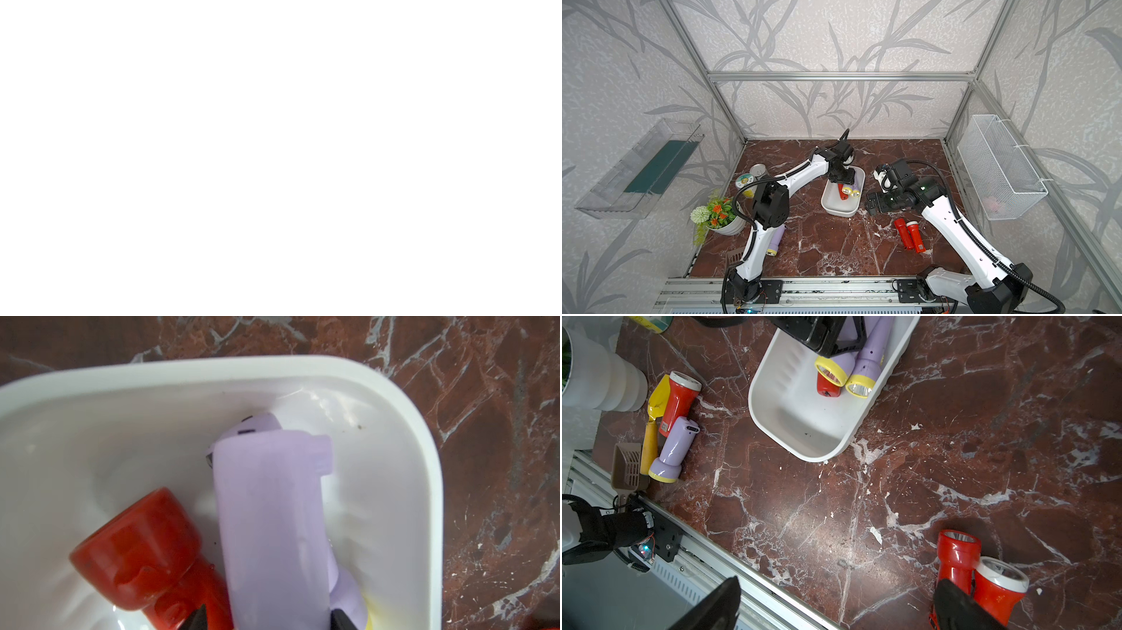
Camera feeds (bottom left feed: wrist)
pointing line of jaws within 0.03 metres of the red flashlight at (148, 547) No.
